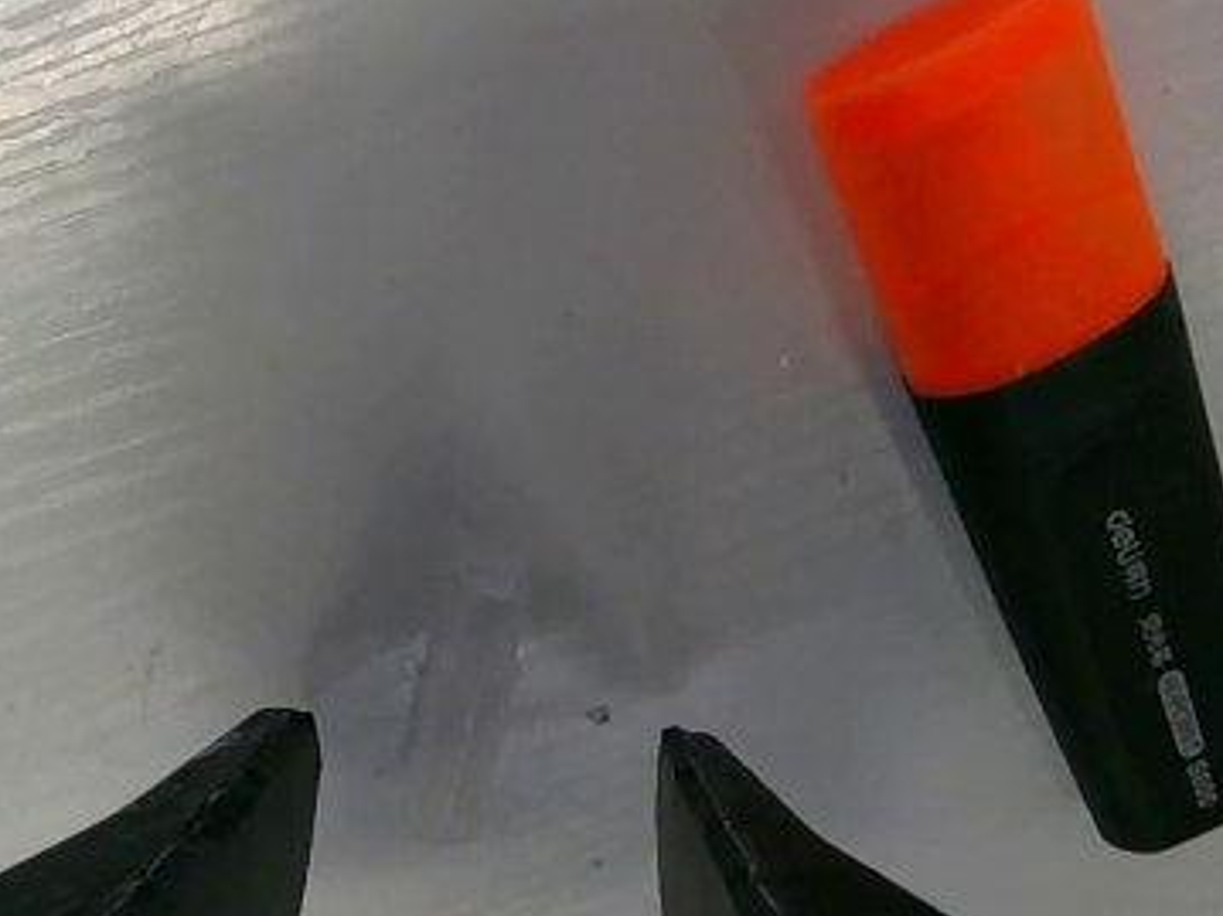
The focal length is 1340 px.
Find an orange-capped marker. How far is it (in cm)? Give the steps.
Pixel: (976, 137)
Endpoints: (937, 454), (1194, 375)
Size in the image = √((1194 - 937)² + (454 - 375)²) = 269 px
Real size ≈ 2.6 cm
Distance from the camera = focal length × real size / size in the image = 1340 × 2.6 / 269 = 13.0 cm
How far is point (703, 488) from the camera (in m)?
0.15
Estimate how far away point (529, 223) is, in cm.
13.4
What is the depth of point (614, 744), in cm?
16.5
